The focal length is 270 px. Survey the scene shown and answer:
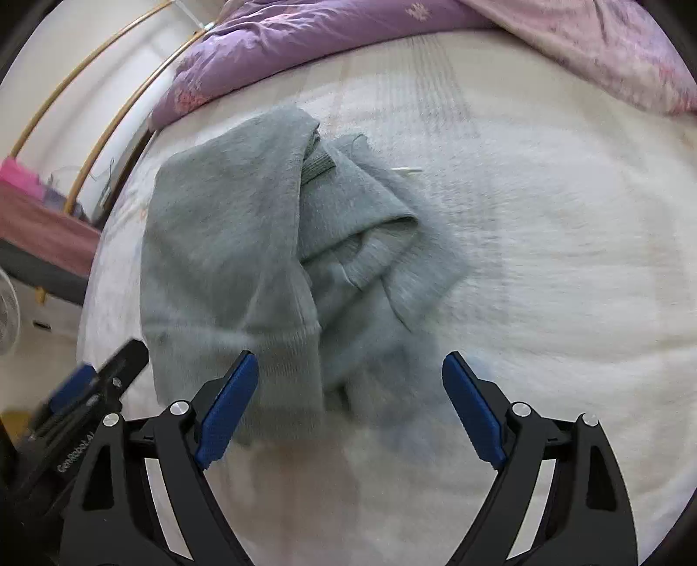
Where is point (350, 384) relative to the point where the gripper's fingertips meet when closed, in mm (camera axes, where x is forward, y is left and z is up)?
(56, -1, -37)

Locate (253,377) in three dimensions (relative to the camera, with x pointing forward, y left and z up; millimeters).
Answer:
(113, 44, -44)

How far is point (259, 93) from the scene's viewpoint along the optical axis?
0.393 m

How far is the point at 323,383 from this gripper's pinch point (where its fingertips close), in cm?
5.9

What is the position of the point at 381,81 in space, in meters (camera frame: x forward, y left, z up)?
(0.294, -0.046, 0.279)

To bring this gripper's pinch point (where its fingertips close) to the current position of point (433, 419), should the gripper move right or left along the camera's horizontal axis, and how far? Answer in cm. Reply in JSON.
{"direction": "right", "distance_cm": 5.9}

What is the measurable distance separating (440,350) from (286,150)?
0.177 meters

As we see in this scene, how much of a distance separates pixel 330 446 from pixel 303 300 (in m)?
0.123

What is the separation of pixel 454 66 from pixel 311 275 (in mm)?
360

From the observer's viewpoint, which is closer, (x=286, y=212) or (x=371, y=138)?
(x=286, y=212)

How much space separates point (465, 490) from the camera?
13.9 centimetres

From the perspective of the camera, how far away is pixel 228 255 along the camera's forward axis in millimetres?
172

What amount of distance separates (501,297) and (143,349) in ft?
0.810

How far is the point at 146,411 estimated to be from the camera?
262mm

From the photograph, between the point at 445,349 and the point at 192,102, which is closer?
the point at 445,349

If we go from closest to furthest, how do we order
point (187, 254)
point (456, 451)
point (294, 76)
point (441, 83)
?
point (456, 451) → point (187, 254) → point (441, 83) → point (294, 76)

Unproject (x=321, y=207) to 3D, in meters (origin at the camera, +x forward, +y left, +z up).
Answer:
(0.167, 0.017, 0.048)

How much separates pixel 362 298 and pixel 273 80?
490 mm

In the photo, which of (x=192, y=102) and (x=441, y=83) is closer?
(x=441, y=83)

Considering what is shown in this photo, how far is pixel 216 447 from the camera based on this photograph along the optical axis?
0.224 feet

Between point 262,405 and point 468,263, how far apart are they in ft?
0.595

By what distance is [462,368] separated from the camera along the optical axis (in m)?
0.100

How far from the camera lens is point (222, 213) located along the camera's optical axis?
0.179 meters

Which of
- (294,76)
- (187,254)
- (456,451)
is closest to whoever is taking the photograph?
(456,451)

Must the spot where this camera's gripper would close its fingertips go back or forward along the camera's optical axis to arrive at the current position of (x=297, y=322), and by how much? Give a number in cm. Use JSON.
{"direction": "forward", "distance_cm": 2.3}

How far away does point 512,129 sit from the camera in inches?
8.21

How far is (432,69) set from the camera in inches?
10.77
